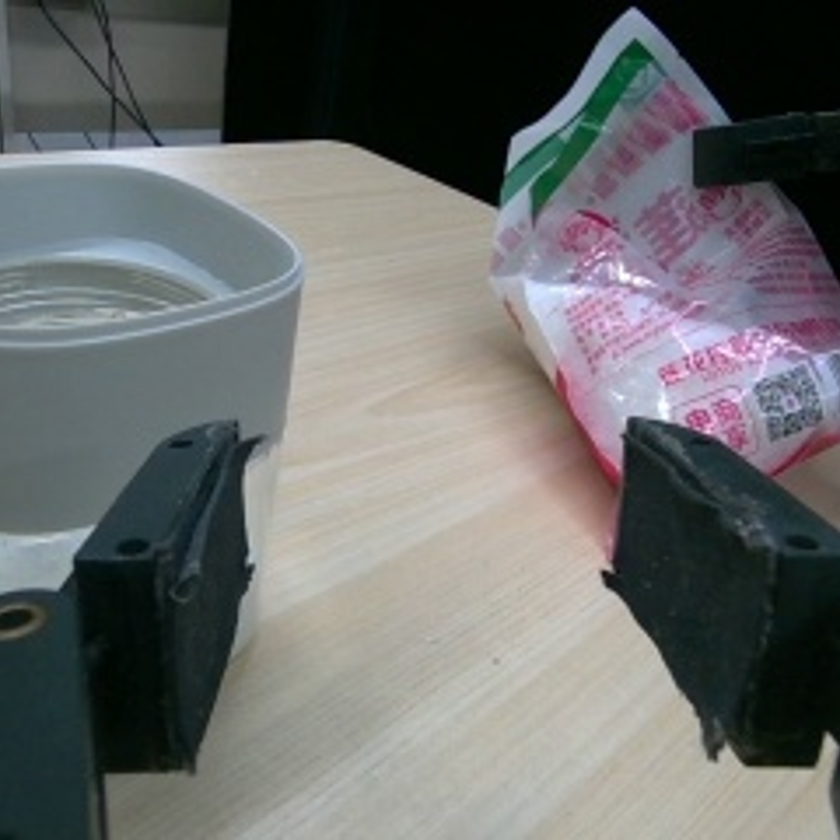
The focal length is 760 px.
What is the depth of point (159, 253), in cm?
17.0
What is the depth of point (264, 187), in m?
0.52
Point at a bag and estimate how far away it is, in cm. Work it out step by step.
Pixel: (687, 295)
Edge pixels: (538, 123), (792, 462)
Span in the image = √((792 - 538)² + (462 - 123)²) = 424 px
True span ≈ 16.5 cm
Distance = focal length · true span / span in the image = 760 · 16.5 / 424 = 29.6 cm
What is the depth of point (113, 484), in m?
0.12
